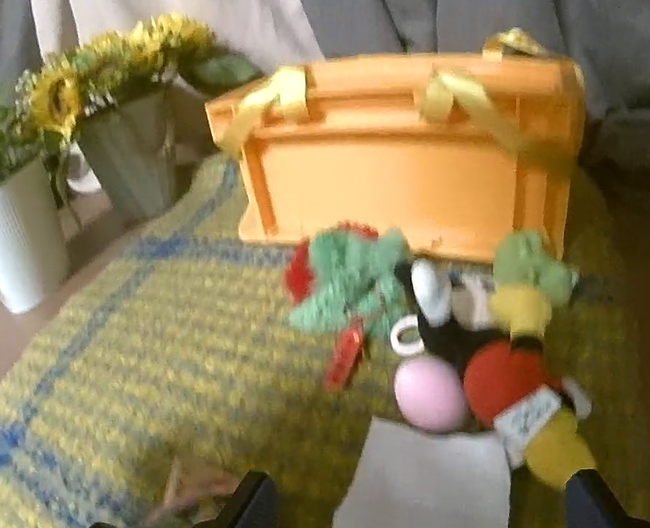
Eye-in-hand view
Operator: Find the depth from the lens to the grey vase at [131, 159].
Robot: ~0.532 m
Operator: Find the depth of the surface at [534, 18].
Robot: ~0.376 m
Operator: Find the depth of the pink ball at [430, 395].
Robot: ~0.204 m
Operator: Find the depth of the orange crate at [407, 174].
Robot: ~0.327 m
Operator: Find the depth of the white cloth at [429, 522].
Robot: ~0.165 m
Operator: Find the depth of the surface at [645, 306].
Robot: ~0.269 m
